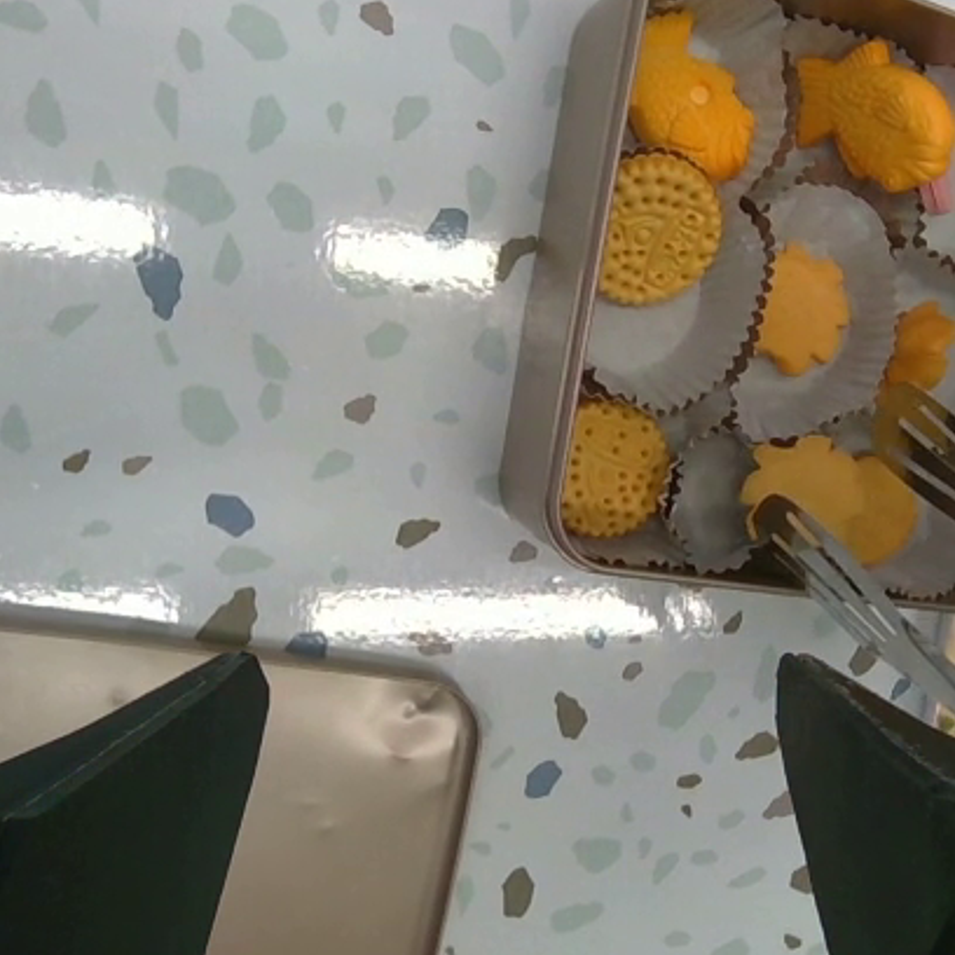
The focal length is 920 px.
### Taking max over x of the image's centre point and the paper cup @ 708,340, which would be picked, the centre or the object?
the object

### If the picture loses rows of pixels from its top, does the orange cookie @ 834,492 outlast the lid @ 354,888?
no

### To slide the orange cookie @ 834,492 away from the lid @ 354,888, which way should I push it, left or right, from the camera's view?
right

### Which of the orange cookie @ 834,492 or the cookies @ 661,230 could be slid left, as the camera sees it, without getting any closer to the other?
the cookies

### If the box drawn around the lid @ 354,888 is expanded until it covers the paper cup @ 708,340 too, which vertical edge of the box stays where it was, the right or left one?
left

